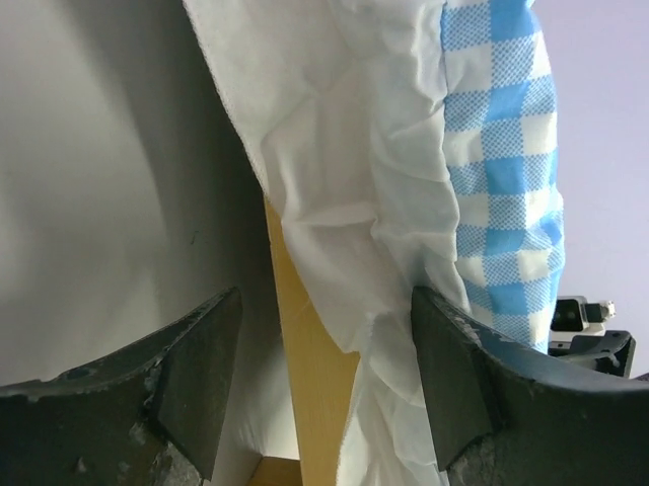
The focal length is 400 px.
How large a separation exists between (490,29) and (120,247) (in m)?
0.141

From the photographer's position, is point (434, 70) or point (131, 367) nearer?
point (131, 367)

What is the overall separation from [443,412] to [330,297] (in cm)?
5.3

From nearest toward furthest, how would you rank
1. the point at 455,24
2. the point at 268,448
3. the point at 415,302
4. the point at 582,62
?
the point at 455,24
the point at 415,302
the point at 268,448
the point at 582,62

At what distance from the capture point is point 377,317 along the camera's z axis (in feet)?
0.449

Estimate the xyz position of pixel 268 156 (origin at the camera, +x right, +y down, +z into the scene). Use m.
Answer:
(-0.021, -0.027, 0.137)

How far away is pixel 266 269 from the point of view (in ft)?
0.864

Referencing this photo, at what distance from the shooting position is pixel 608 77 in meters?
0.590

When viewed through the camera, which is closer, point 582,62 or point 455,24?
point 455,24

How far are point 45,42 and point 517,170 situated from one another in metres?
0.149

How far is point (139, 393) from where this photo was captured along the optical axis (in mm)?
69

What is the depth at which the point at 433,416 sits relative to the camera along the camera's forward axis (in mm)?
115

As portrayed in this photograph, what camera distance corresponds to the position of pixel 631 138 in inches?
23.85

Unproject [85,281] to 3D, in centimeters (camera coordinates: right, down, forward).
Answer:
(-8.1, 1.5, 13.0)

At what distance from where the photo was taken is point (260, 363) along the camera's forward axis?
9.96 inches

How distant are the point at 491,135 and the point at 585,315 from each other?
1.543 ft

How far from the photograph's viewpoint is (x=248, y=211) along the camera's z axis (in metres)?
0.244
